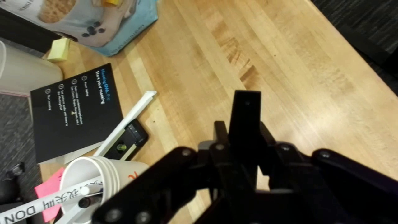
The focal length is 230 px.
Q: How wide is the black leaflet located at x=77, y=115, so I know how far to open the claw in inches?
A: 6.7
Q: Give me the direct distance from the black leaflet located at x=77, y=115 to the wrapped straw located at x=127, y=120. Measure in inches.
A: 4.6
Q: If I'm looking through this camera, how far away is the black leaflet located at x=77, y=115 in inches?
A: 17.1
